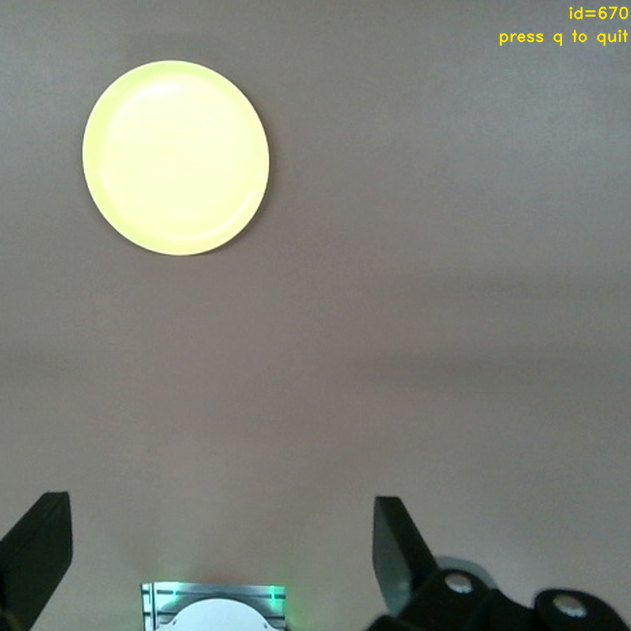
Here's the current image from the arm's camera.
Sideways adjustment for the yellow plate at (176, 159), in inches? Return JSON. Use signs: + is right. {"right_in": -2.8}
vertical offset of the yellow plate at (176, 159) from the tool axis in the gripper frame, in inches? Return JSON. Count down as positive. {"down_in": -7.2}
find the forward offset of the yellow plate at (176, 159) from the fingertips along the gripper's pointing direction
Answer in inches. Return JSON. {"result_in": 15.1}
